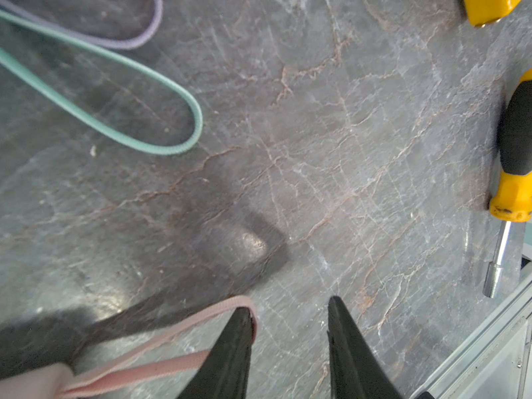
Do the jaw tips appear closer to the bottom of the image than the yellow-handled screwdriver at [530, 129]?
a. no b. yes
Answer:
b
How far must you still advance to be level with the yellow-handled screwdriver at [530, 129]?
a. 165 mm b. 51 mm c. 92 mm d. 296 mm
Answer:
c
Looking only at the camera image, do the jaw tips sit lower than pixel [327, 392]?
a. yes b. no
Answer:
b
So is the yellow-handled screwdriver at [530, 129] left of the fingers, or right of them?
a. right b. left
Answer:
a
